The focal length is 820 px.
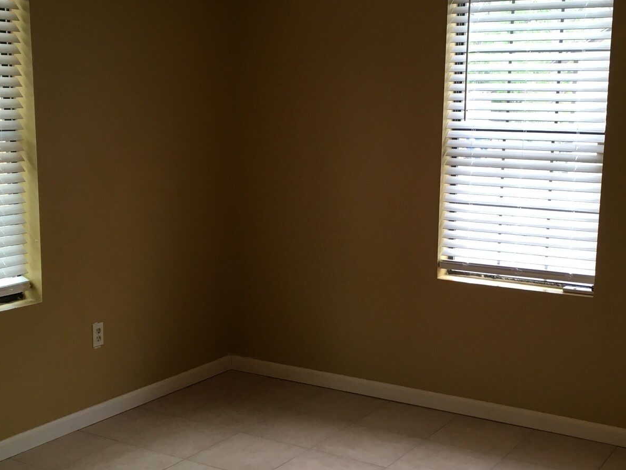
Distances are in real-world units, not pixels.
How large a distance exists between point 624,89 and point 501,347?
4.45 feet

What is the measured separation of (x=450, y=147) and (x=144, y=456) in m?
2.06

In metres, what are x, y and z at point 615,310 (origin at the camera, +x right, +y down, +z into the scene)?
(1.39, 0.35, 3.72)

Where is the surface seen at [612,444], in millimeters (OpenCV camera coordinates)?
(1415, 986, 3797)

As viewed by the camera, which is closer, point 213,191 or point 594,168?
point 594,168

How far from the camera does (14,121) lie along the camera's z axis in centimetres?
361

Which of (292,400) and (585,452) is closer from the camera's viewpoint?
(585,452)

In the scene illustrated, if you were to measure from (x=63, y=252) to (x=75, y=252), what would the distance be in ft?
0.23

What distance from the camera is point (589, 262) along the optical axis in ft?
12.4

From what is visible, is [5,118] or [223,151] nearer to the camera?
[5,118]

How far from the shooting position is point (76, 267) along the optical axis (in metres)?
3.90

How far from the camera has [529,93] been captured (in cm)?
384

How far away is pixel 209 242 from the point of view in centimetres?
470

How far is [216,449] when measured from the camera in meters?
3.75

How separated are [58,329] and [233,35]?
1.91 meters

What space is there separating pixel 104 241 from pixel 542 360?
2.20m

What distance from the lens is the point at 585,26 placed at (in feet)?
12.1

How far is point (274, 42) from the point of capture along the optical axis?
4536mm

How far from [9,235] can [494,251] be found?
2.25m

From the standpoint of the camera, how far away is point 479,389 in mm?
4128

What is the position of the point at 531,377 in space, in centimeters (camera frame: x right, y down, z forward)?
(107, 70, 398)
